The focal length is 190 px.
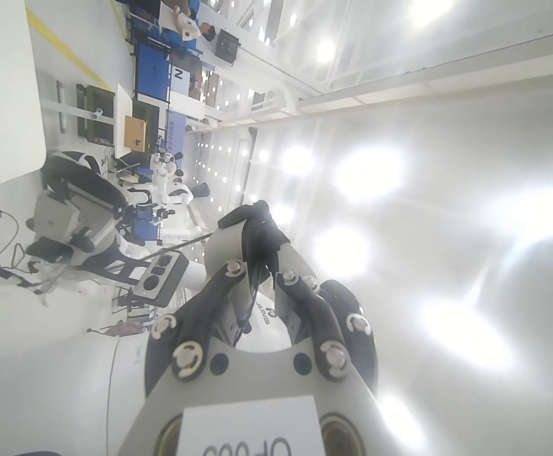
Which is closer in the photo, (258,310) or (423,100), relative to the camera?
(258,310)

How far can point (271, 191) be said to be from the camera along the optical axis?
6.232 m

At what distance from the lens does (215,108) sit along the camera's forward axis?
7224 millimetres

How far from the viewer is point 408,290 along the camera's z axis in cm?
397.8

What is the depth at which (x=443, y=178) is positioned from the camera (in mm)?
3725

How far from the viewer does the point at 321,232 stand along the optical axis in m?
5.121

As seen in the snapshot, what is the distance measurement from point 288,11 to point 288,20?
18.2cm

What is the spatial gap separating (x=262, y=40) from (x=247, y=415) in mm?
7810

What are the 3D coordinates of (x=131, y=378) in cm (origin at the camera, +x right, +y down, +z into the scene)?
(-25.4, 28.7, 36.4)

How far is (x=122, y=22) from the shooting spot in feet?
13.332

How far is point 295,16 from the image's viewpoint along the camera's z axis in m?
5.484

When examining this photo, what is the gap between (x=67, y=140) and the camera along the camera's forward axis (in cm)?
218.2

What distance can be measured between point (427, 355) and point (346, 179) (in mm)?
3989

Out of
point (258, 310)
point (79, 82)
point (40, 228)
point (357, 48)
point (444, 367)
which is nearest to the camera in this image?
point (40, 228)

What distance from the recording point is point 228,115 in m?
7.062

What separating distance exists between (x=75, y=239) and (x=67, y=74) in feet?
11.014

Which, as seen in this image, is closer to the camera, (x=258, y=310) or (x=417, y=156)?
(x=258, y=310)

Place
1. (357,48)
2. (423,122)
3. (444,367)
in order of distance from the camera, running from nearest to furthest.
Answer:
(444,367) → (423,122) → (357,48)

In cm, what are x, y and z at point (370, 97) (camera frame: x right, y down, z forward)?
(252.7, -312.8, 468.4)

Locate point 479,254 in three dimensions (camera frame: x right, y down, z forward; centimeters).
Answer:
(362.2, 47.4, 326.5)

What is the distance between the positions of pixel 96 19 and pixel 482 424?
856.5 cm

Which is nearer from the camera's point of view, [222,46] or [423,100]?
[423,100]

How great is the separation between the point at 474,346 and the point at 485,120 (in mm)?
3832
